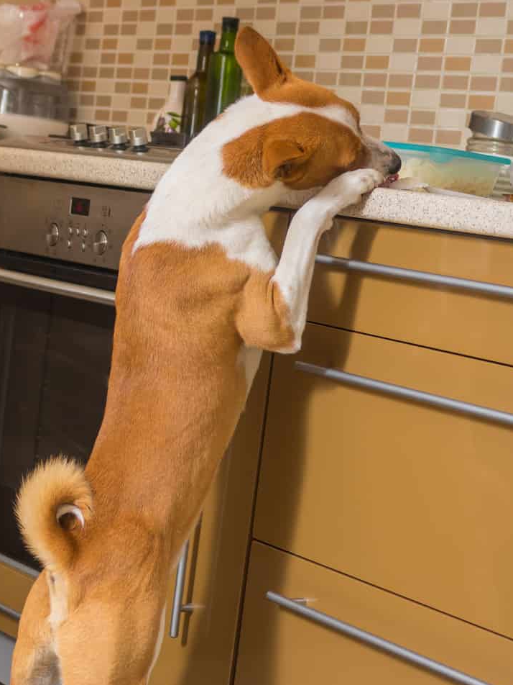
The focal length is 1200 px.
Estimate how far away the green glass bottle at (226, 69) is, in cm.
256.6
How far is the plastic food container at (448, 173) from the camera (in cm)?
182.2
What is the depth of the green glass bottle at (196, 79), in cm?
260.2
